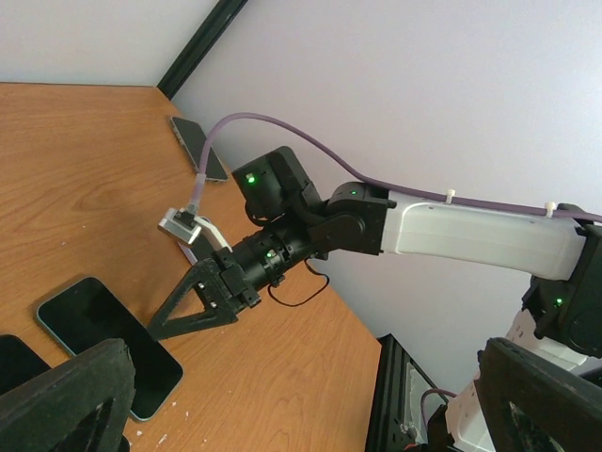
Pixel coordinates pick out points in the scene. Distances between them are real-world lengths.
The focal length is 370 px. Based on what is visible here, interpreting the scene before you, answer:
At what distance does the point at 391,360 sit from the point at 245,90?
626 millimetres

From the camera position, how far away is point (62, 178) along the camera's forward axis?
0.440 m

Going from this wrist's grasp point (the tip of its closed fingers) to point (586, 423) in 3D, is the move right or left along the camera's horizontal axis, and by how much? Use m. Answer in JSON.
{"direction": "right", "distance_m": 0.046}

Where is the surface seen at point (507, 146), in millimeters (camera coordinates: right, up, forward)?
(365, 140, 636)

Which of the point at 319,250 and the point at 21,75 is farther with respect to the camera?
the point at 21,75

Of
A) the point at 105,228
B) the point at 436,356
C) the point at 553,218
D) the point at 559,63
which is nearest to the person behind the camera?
the point at 553,218

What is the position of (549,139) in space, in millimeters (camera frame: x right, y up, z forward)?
(424, 147, 613)

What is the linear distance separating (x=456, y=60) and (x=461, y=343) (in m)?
0.565

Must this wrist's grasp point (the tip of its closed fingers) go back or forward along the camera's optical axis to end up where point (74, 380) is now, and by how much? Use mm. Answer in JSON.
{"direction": "back", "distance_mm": 23}

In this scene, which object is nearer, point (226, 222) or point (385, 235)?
point (385, 235)

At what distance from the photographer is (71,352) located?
0.327 m

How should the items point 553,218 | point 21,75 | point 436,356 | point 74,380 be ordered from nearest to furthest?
point 74,380 → point 553,218 → point 21,75 → point 436,356

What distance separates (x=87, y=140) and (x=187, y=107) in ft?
1.043

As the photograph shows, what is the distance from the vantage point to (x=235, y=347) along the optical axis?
18.98 inches

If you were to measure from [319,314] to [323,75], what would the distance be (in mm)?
445

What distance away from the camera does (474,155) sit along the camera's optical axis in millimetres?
658

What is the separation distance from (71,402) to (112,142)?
0.548 m

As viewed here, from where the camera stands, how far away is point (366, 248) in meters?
0.376

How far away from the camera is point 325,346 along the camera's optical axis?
0.629 meters

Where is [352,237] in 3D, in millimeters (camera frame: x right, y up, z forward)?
(54, -11, 368)

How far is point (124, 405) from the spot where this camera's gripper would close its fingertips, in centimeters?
4.7

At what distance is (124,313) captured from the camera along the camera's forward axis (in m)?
0.388

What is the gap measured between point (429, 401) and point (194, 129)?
73.6 centimetres

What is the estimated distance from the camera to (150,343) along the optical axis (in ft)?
1.277

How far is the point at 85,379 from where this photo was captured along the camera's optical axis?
7.5cm

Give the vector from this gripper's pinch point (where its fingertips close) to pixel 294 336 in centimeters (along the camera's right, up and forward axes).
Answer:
(-0.6, -13.9, 49.0)
